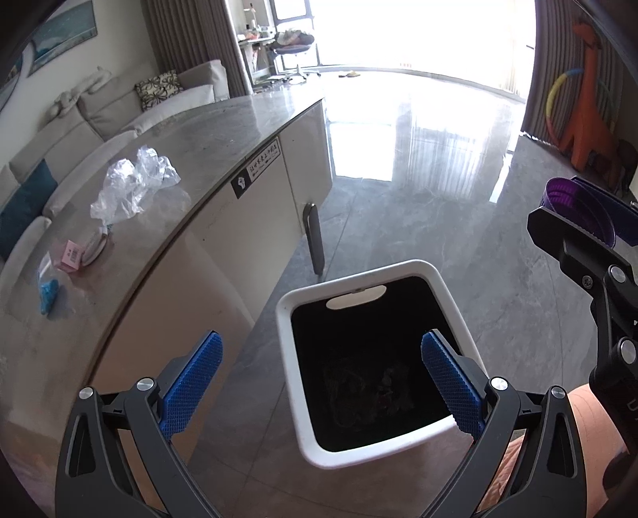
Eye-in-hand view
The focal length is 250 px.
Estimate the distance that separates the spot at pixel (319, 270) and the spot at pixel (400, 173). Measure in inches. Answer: about 22.6 in
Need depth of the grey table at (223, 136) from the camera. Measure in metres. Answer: about 0.336 m
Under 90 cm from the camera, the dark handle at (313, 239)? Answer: yes
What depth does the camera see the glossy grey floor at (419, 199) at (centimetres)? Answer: about 78.8 cm
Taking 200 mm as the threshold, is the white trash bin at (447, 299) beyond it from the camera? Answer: yes
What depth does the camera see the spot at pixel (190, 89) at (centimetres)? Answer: about 128.9 cm
